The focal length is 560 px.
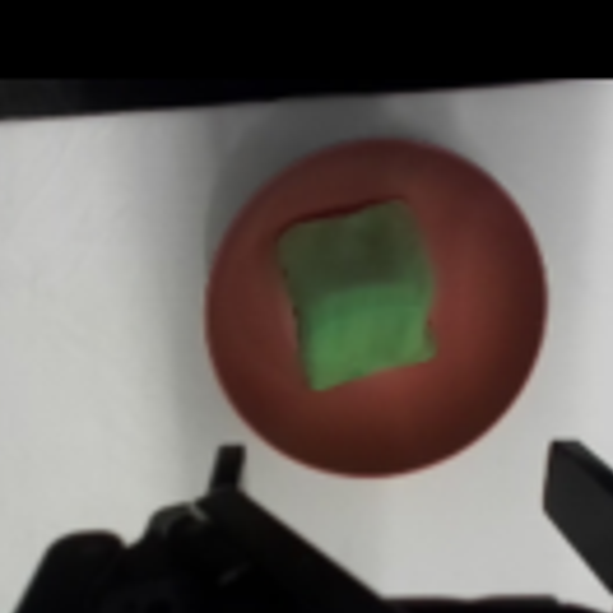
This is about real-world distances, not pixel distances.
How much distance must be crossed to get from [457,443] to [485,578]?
0.477ft

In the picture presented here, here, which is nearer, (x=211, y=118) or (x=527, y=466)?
(x=211, y=118)

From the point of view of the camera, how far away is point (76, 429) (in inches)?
13.37

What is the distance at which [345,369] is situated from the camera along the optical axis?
0.322m

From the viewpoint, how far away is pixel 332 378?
0.324m

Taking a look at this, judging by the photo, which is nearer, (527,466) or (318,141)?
(318,141)

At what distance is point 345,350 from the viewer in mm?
312

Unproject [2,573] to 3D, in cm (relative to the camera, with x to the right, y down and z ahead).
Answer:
(-20.2, 17.7, 34.7)

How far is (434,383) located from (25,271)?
0.815 feet

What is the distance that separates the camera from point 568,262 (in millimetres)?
353

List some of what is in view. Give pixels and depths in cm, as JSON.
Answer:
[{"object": "green triangle", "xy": [359, 299], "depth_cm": 29.7}, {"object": "pink bowl", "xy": [489, 401], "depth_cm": 30.7}]

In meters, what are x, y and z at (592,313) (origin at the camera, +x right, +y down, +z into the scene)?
(0.177, 0.005, 0.359)

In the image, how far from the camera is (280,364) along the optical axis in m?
0.331

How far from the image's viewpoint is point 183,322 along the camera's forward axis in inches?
13.28

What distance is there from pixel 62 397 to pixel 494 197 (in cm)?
27.1

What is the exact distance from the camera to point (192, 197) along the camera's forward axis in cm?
32.9

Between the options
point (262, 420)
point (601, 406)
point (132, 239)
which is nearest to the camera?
point (262, 420)

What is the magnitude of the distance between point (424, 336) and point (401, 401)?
41 millimetres
